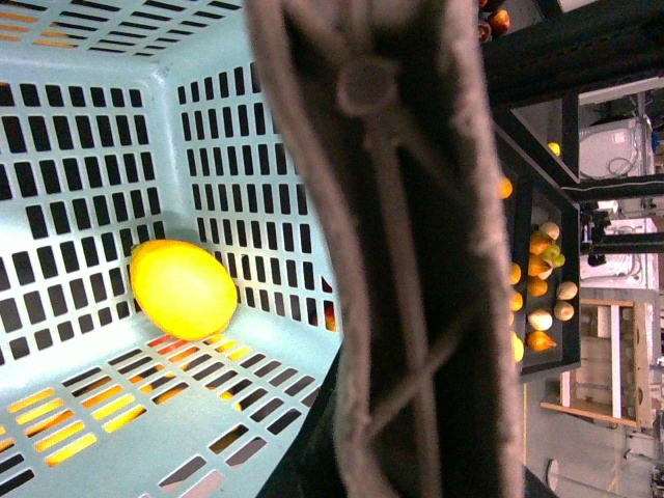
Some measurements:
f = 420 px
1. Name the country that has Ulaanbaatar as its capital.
Mongolia
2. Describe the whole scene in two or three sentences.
A pale, slatted plastic basket holds a single yellow, rounded fruit, and a dark gripper part blocks much of the middle of the view. To the right, yellow and orange fruits and some paler round items sit on a dark surface. The picture is tilted, with light wooden structures and a pale floor visible at the far right.
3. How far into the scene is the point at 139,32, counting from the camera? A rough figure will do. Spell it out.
two hundred thirty-three millimetres
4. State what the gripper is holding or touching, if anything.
The gripper doesn't appear to be holding anything, though its dark part hides some of the view.
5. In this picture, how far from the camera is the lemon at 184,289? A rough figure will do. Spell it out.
two hundred ninety millimetres
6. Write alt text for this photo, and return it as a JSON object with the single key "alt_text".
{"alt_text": "View from a gripper camera into a pale slatted basket with a yellow fruit inside, and more fruit on a dark surface to the right."}
